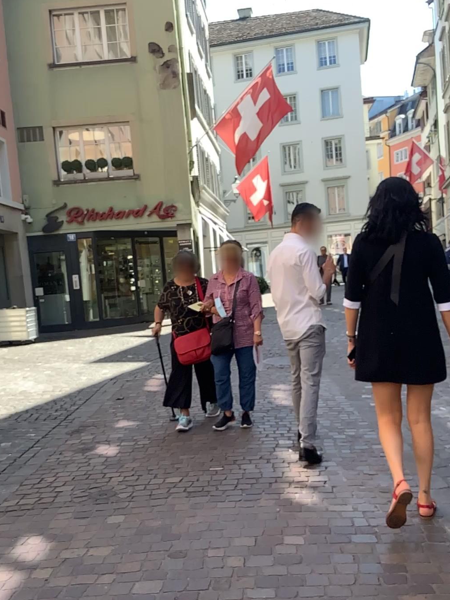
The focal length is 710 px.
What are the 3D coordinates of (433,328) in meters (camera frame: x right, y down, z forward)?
(1.02, 0.14, 3.49)

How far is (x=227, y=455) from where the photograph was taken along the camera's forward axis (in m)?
4.93

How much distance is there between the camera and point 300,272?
16.0 feet

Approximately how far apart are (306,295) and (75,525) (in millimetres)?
2148

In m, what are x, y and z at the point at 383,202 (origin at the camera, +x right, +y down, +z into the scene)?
(0.77, -0.47, 3.48)

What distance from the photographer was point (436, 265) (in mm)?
3509

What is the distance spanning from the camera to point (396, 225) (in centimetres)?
345

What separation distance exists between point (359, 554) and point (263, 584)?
0.52 metres

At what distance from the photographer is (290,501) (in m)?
3.89

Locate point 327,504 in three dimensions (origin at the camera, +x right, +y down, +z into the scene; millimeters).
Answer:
(554, 1113, 3809)

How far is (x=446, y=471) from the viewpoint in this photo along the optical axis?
4.30m

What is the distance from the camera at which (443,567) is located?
2.97 m

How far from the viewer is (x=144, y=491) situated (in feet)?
13.9

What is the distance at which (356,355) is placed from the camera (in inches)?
143
